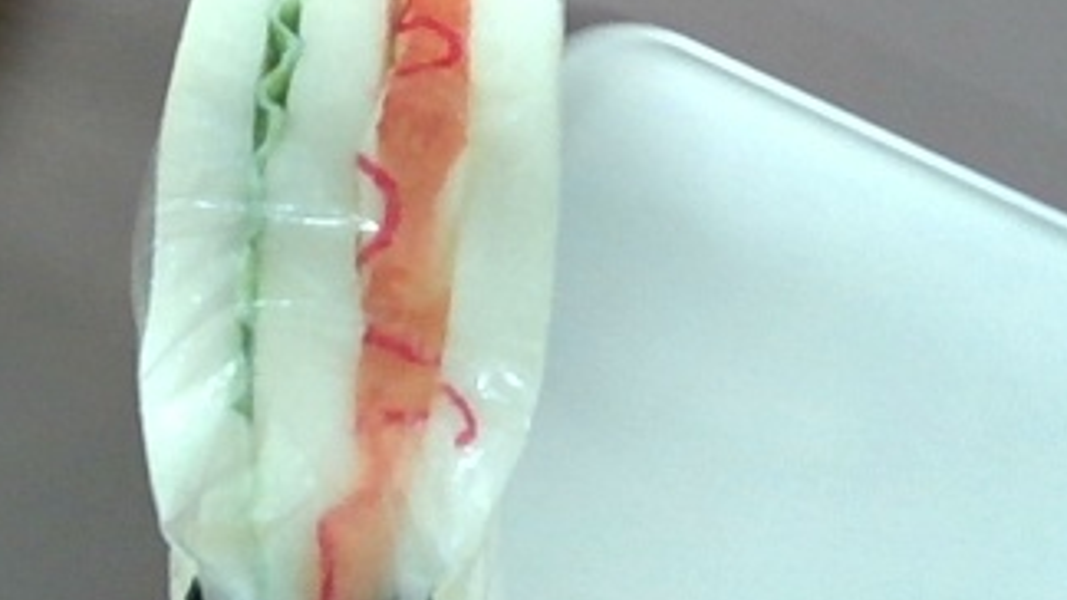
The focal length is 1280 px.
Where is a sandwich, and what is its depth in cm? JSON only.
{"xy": [350, 347], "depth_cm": 14.1}
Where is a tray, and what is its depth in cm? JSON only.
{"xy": [1006, 545], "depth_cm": 37.2}
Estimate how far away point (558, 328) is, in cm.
36.1
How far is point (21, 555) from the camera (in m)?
0.389
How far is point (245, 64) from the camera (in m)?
0.157
